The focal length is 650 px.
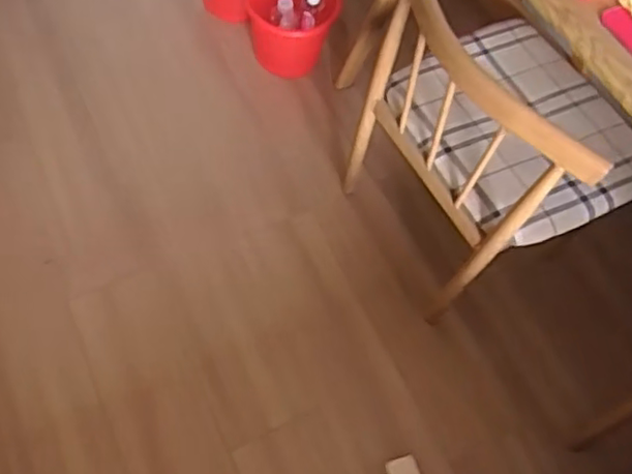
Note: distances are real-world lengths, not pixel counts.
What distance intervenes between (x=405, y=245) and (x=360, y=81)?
44.6 centimetres

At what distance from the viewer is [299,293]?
1.511m

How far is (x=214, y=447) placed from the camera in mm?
1303

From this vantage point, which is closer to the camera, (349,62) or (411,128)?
(411,128)

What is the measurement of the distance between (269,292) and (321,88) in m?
0.581

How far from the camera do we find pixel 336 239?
1.528m

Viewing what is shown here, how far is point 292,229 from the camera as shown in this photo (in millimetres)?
1512

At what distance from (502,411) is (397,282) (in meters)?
0.342

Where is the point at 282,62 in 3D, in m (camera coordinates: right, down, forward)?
(-0.086, -0.435, 1.580)

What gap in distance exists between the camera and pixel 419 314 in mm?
1496

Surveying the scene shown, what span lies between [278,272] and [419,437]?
45.8cm

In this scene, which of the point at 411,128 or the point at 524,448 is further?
the point at 524,448

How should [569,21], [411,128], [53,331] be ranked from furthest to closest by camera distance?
[53,331]
[411,128]
[569,21]

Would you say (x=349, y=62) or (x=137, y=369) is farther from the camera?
(x=349, y=62)

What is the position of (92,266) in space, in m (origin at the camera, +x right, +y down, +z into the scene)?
(-0.492, 0.063, 1.400)

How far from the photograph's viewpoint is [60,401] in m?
1.302

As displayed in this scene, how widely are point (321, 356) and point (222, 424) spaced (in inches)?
10.98

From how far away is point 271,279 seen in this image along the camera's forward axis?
4.951 feet

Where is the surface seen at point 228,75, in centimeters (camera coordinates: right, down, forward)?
(-23.1, -42.0, 163.5)

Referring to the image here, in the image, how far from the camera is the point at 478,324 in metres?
1.472

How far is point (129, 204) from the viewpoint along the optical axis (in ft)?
4.857

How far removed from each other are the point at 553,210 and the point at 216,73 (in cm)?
90.3

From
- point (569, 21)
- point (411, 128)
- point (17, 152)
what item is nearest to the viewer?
point (569, 21)
